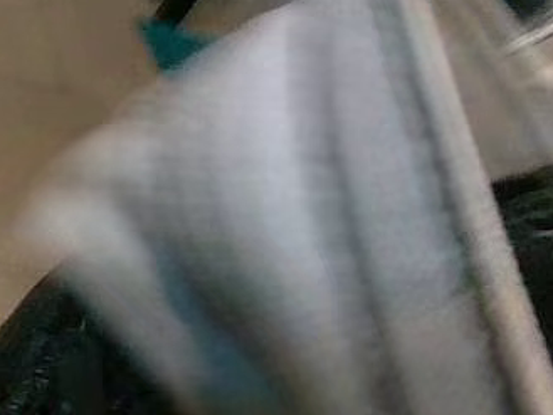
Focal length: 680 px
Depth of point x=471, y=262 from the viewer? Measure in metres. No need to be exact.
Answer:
0.06 m
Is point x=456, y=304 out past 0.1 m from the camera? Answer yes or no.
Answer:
No
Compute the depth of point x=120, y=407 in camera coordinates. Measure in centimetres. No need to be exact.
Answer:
7 cm
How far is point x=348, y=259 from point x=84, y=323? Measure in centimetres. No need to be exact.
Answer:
3 cm
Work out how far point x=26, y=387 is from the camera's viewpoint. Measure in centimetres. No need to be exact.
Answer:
6 cm
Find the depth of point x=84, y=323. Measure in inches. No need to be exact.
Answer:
3 in
